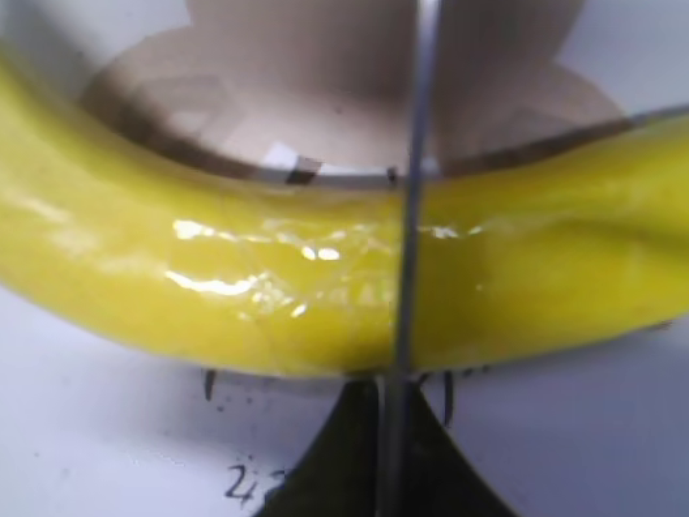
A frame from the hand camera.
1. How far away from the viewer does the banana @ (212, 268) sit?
10.1 cm
